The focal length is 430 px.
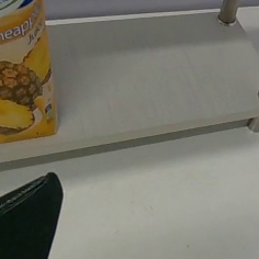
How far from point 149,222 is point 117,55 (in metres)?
0.224

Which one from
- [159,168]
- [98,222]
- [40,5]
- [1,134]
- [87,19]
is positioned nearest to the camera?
[40,5]

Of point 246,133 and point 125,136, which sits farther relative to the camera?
point 246,133

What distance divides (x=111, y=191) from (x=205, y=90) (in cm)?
17.7

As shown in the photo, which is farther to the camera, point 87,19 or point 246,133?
point 87,19

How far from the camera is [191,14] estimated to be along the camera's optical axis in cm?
64.6

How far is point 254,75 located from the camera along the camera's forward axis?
1.905ft

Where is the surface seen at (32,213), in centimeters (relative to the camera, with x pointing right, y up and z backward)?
(-2.8, -2.5, -13.1)

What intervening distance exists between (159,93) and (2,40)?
225 mm

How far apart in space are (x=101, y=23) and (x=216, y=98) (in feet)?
0.647

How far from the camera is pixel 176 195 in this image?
532mm

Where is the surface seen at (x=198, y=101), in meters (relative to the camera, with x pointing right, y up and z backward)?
(0.088, 0.036, -0.544)

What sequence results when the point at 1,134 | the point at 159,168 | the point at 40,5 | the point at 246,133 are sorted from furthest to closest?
the point at 246,133, the point at 159,168, the point at 1,134, the point at 40,5

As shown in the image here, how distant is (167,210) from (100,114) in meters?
0.140

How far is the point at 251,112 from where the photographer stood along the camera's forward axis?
0.545 meters

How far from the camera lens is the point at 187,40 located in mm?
612

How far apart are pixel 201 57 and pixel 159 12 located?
19.0 cm

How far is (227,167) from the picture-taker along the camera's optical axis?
1.843 ft

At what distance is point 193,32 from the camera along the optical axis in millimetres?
623

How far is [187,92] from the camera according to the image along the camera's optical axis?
1.809 ft

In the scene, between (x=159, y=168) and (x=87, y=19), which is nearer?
(x=159, y=168)

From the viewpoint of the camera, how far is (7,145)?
48.6 centimetres

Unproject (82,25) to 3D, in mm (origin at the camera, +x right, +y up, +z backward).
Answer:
(-62, 143, -612)
